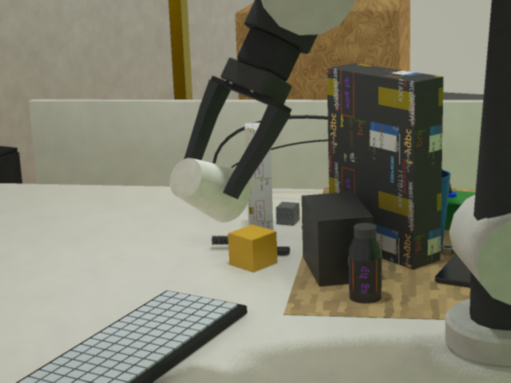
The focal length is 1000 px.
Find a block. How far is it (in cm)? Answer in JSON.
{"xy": [287, 213], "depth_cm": 168.8}
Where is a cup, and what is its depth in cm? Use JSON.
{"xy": [207, 189], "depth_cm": 110.4}
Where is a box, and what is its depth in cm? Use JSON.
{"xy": [390, 154], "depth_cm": 146.2}
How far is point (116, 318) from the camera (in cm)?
134.3
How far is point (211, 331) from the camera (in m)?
1.263
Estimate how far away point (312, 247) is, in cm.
145.1
